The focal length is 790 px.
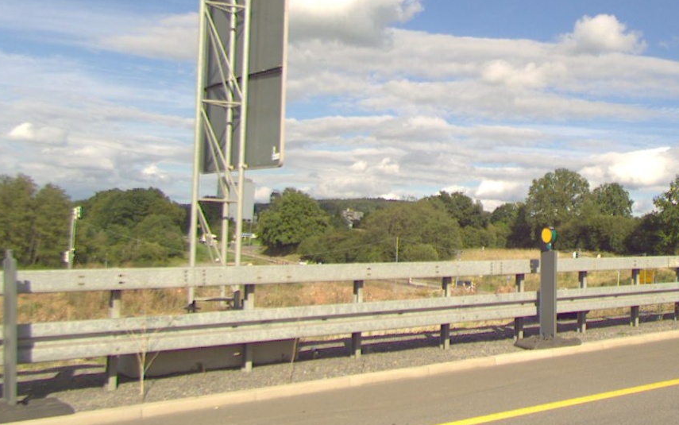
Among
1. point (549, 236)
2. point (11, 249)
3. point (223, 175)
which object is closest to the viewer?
point (11, 249)

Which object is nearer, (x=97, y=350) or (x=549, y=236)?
(x=97, y=350)

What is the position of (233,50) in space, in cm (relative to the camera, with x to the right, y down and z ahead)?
(-112, -171, 901)

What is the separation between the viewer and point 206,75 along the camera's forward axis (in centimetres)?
976

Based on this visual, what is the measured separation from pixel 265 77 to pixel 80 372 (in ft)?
11.0

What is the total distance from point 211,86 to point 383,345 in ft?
11.8

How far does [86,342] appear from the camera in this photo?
276 inches

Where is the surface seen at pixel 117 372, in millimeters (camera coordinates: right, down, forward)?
(-2133, 1513, 8204)

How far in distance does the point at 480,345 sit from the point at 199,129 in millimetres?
4149

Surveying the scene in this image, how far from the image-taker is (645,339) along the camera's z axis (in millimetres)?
10438

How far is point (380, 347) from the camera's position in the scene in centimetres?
955

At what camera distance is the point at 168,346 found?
7.42 metres

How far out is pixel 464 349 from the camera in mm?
9400

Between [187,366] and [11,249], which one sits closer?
[11,249]

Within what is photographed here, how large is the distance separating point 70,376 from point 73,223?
79.5 metres

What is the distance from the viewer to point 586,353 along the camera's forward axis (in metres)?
9.48

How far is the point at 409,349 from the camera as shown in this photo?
9.39 meters

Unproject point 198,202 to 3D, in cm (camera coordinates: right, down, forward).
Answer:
(-142, -9, 860)

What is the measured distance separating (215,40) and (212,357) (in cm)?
322

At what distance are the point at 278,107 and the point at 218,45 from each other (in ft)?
5.77

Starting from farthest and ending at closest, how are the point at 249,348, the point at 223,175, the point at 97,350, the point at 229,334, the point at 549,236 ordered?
1. the point at 549,236
2. the point at 223,175
3. the point at 249,348
4. the point at 229,334
5. the point at 97,350

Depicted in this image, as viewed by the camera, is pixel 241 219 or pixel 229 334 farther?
pixel 241 219

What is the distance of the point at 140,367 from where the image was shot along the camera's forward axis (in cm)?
742
